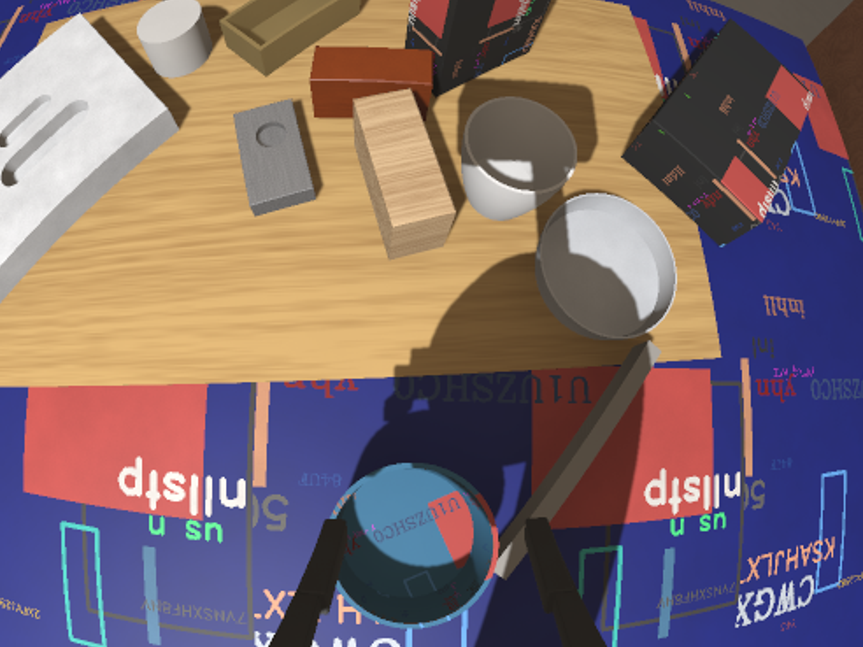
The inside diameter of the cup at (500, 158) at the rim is 5.5 cm.
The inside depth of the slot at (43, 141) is 1.2 cm.
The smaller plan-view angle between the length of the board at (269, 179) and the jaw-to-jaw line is 73 deg.
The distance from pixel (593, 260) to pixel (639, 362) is 6.5 cm.
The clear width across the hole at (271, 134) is 1.8 cm.
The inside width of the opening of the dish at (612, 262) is 8.3 cm.
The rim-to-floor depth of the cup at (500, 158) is 4.6 cm.
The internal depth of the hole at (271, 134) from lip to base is 0.5 cm.
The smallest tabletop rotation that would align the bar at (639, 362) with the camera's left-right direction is 52 deg.
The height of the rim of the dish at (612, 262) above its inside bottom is 1.5 cm.
